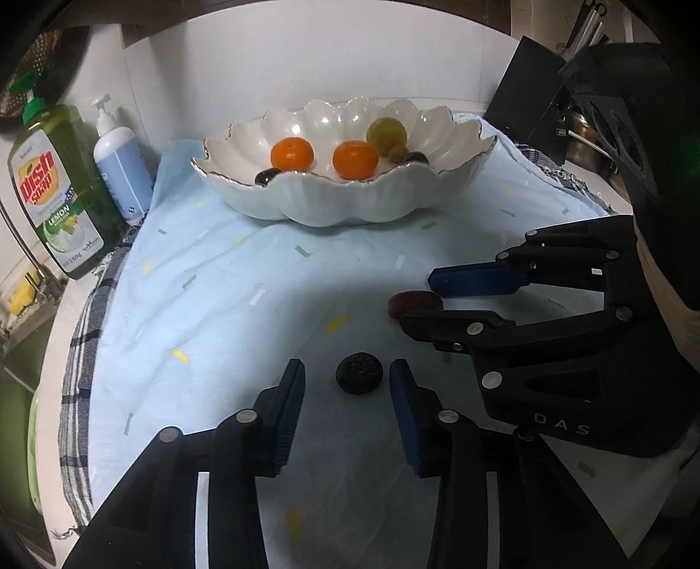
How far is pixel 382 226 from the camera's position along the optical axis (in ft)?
0.68

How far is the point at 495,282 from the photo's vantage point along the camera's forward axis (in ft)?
0.41

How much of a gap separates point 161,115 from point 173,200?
5.02 inches

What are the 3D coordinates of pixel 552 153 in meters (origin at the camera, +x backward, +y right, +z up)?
(-0.310, 0.352, 0.246)

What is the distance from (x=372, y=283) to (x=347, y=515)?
13.2 cm

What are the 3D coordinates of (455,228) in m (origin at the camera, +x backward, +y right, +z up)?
(-0.201, 0.088, 0.056)

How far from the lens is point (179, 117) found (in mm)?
245

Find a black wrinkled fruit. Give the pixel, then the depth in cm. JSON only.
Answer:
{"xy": [360, 374], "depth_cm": 12.3}

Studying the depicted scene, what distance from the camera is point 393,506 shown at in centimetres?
8.9

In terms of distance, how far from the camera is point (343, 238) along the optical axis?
199 mm

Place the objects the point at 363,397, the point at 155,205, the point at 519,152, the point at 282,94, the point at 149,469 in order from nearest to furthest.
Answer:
the point at 149,469
the point at 363,397
the point at 155,205
the point at 282,94
the point at 519,152

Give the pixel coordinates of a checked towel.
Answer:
(81, 350)

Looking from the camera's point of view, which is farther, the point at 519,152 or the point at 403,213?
the point at 519,152

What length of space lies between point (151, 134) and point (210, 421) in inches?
14.42

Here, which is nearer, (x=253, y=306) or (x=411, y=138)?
(x=253, y=306)

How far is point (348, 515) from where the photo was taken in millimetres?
88

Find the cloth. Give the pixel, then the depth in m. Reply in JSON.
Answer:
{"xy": [245, 280], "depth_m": 0.176}

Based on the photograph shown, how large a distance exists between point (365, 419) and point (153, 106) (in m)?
0.41

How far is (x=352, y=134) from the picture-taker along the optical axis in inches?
12.30

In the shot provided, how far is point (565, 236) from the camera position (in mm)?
100
